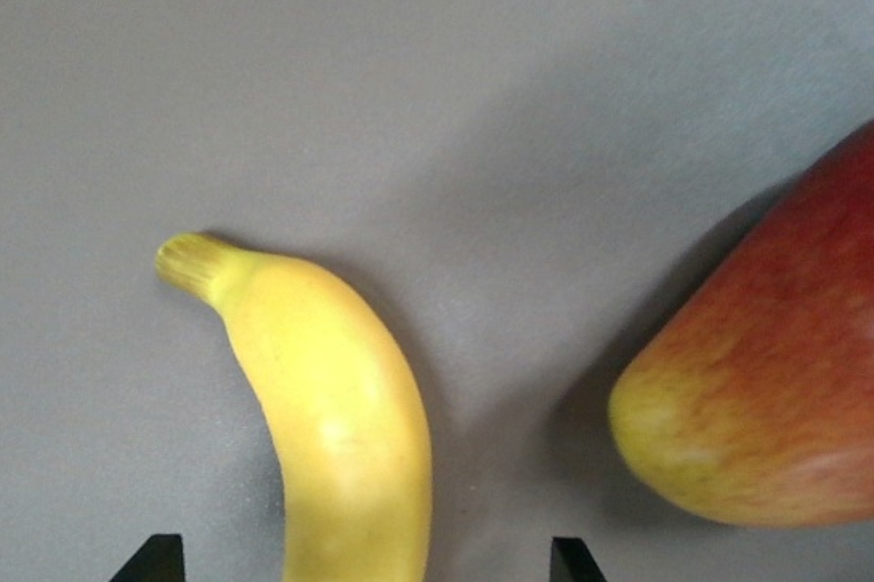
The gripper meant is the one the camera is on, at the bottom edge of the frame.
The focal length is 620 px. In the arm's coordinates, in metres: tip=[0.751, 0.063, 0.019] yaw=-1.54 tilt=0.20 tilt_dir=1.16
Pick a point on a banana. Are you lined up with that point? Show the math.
Banana: pixel (331, 377)
Where the gripper would land: (367, 570)
Offset right in the image ≈ -0.003 m
Offset up in the image ≈ 0.052 m
Image right, in the arm's axes = (cos(yaw), sin(yaw)) = (cos(-1.54), sin(-1.54)) = (0.031, -1.000)
Image up, in the arm's axes = (-sin(yaw), cos(yaw)) = (1.000, 0.031)
Move = offset right * image right + offset up * image up = -0.003 * (0.031, -1.000) + 0.052 * (1.000, 0.031) = (0.052, 0.005) m
Goal = tip + move = (0.751, 0.063) + (0.052, 0.005) = (0.803, 0.068) m
Distance to move = sqrt(0.052^2 + 0.005^2) = 0.052 m
Lined up (within 0.02 m)? 0.052 >= 0.02, so no
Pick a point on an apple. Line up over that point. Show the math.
Apple: pixel (762, 412)
Where the gripper would land: (367, 570)
Offset right in the image ≈ 0.085 m
Offset up in the image ≈ 0.045 m
Image right, in the arm's axes = (cos(yaw), sin(yaw)) = (cos(-1.54), sin(-1.54)) = (0.031, -1.000)
Image up, in the arm's axes = (-sin(yaw), cos(yaw)) = (1.000, 0.031)
Move = offset right * image right + offset up * image up = 0.085 * (0.031, -1.000) + 0.045 * (1.000, 0.031) = (0.048, -0.084) m
Goal = tip + move = (0.751, 0.063) + (0.048, -0.084) = (0.799, -0.021) m
Distance to move = sqrt(0.048^2 + (-0.084)^2) = 0.097 m
Already lined up (within 0.02 m)? 0.097 >= 0.02, so no
